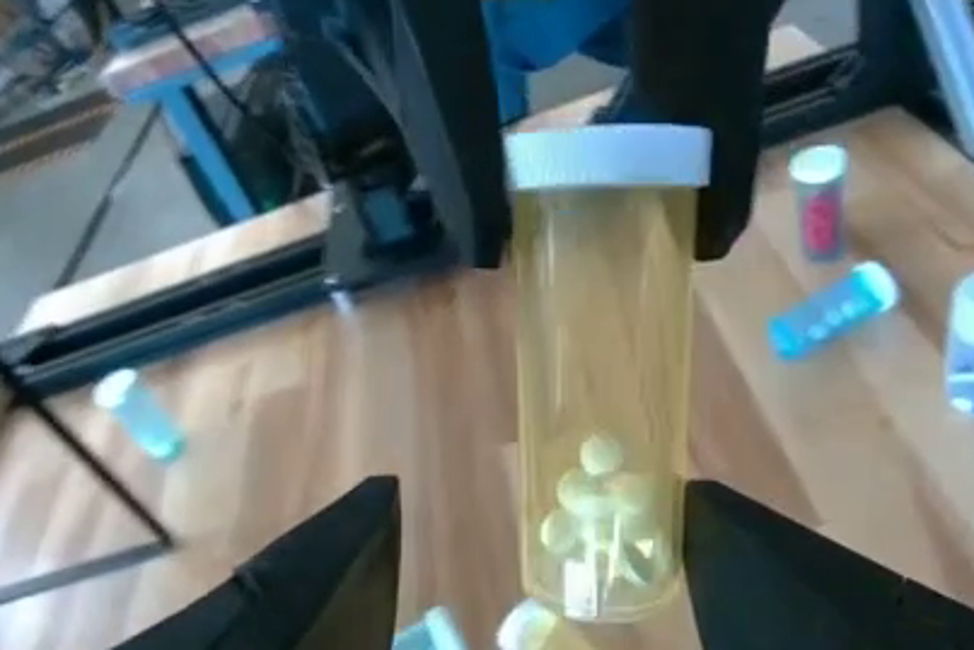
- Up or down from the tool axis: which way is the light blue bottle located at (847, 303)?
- down
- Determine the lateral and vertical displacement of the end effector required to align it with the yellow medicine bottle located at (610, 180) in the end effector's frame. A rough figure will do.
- right 0 inches, up 2 inches
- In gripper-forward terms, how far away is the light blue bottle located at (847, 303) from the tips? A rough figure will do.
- 12 inches
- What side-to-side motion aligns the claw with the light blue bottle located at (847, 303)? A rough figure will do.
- right 7 inches
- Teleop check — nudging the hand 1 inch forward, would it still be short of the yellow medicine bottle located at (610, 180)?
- no
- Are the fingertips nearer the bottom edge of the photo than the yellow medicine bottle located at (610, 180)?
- yes
